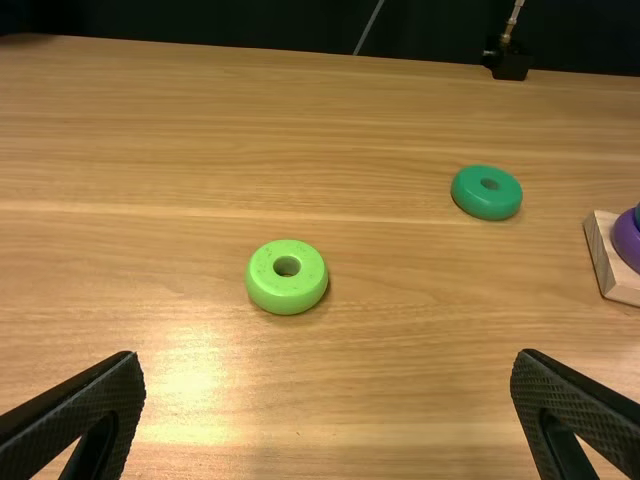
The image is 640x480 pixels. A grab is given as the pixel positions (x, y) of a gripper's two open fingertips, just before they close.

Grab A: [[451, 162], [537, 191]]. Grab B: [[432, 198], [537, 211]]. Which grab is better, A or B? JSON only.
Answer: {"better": "B", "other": "slips"}

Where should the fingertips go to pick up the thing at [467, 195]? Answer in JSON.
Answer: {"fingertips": [[439, 181], [530, 215]]}

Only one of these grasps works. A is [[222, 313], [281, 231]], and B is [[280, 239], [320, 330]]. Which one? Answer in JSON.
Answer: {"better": "B", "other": "slips"}

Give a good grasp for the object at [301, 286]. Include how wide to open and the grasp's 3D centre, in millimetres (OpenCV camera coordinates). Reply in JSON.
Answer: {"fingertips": [[230, 283], [342, 284]], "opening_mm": 72, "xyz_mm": [-23, 30, 253]}

